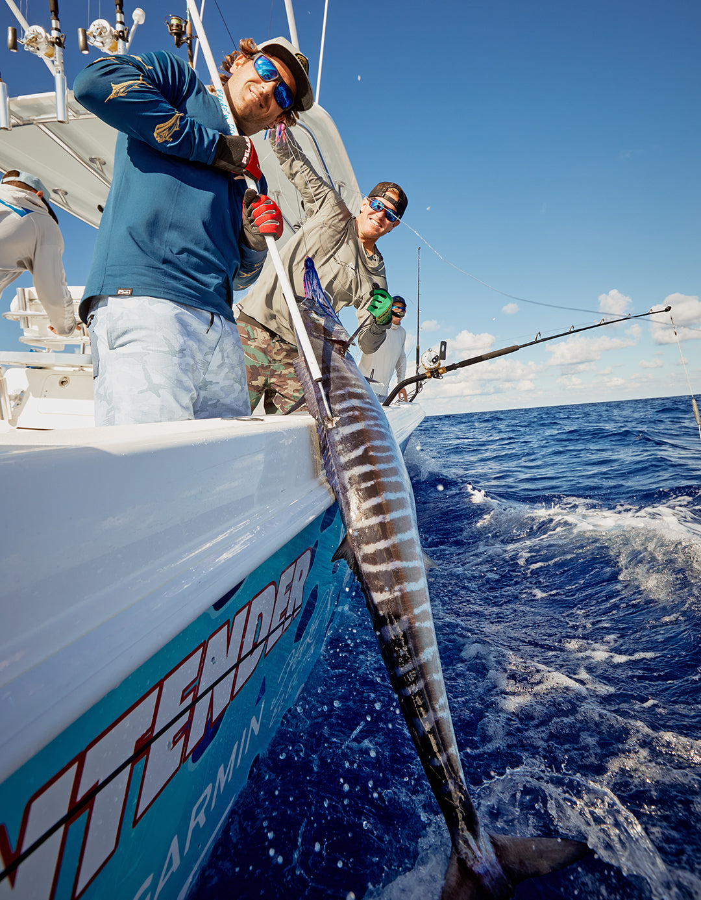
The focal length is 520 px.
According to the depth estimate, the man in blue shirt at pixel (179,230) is 117 cm from the camera.
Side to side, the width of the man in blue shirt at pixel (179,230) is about 40 cm.
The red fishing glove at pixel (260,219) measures 10 cm across.
